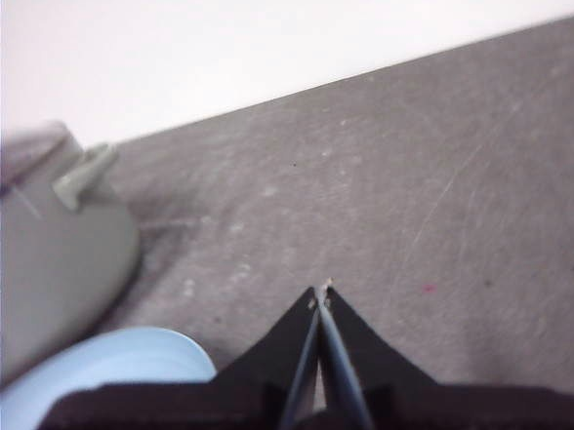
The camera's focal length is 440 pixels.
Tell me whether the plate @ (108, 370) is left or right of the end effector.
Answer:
left
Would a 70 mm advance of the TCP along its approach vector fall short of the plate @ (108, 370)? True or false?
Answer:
true
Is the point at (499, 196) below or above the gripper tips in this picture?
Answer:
above
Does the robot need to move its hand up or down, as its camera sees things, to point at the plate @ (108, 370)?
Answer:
down
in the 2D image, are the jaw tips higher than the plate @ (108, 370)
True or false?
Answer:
true
